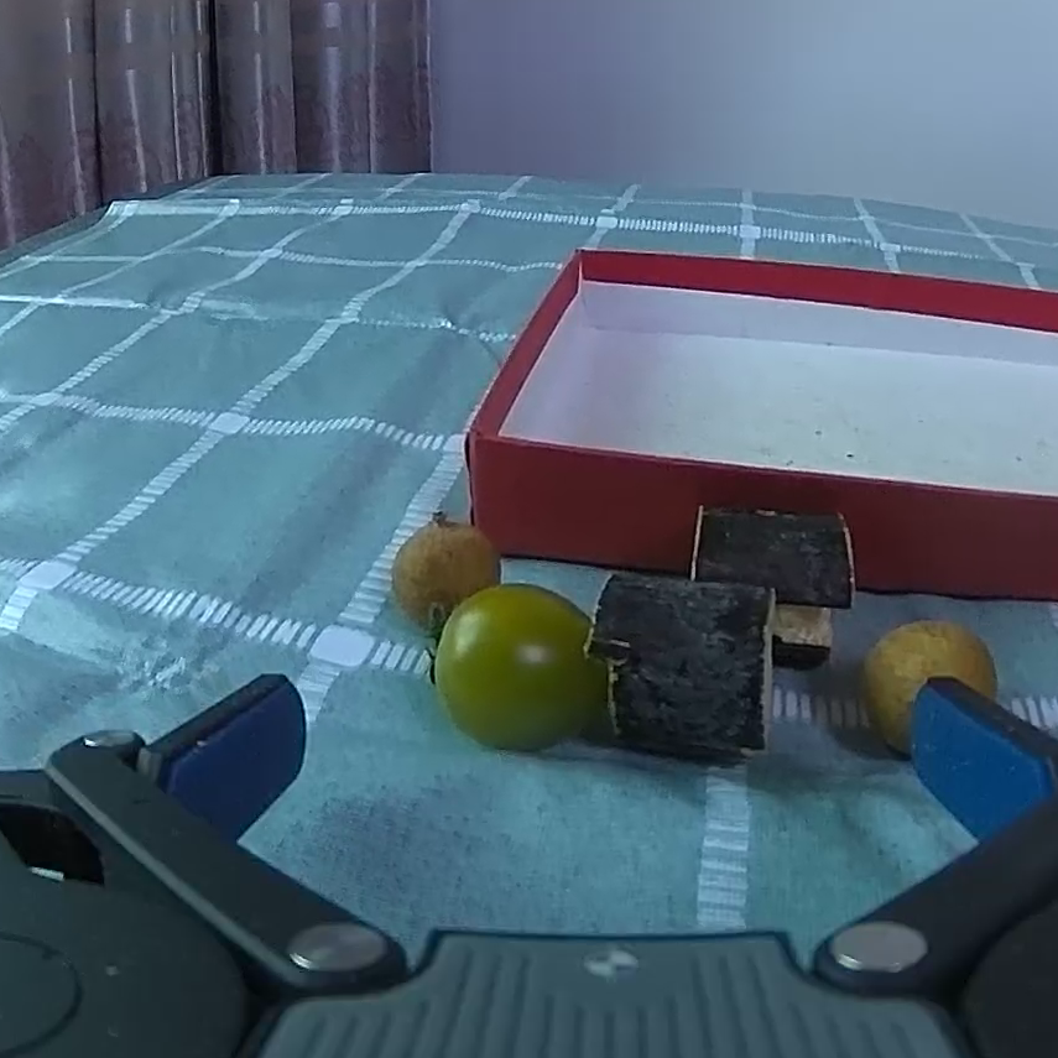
Which is closer to the camera if you compare the green tomato near (516, 683) and the red tray near (947, 535)?
green tomato
Could a parallel gripper set to 2 inches close around the green tomato near (516, 683)?
Yes
